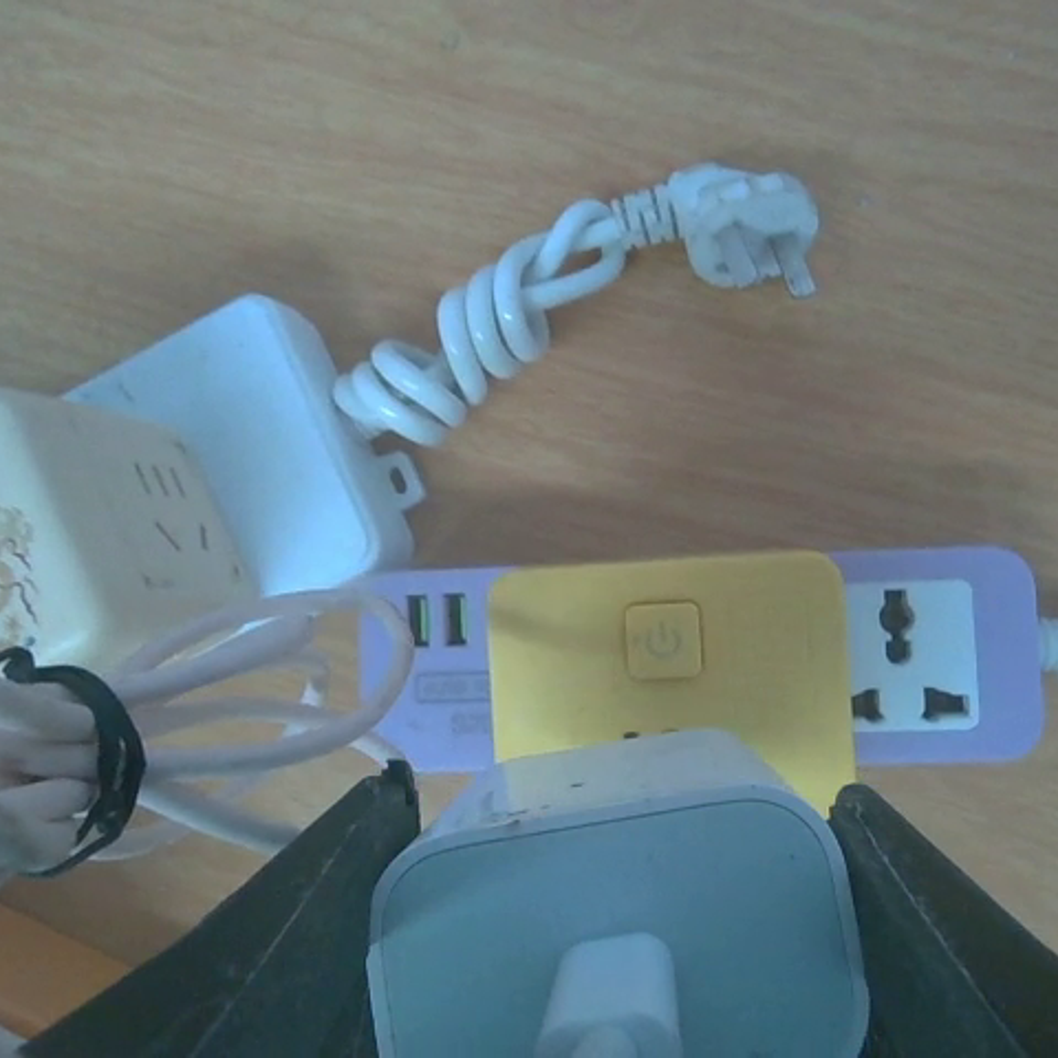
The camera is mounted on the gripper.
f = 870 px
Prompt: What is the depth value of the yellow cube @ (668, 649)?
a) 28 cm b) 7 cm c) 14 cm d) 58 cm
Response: c

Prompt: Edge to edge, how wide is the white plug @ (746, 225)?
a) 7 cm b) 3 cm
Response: b

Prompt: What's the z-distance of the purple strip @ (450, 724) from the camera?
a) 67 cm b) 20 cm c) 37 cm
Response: b

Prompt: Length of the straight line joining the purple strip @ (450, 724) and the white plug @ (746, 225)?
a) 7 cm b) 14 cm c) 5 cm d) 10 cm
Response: b

